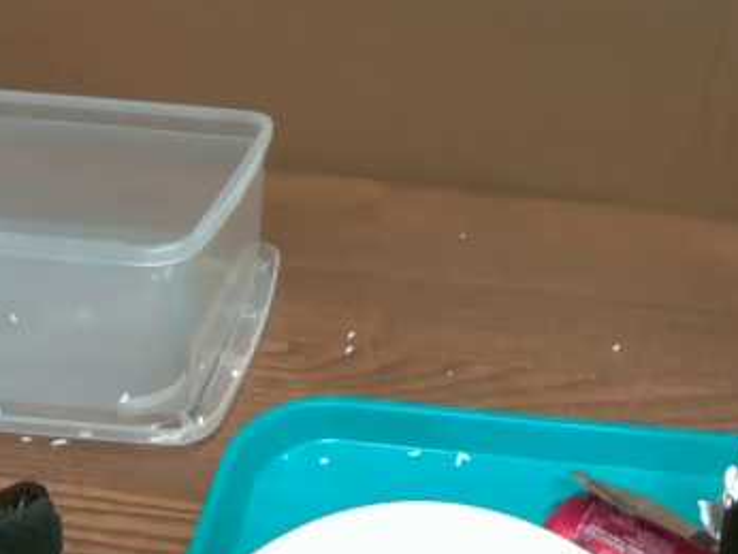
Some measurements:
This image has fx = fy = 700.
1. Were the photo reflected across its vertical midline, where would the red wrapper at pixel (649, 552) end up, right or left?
left
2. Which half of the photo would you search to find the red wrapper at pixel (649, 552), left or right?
right
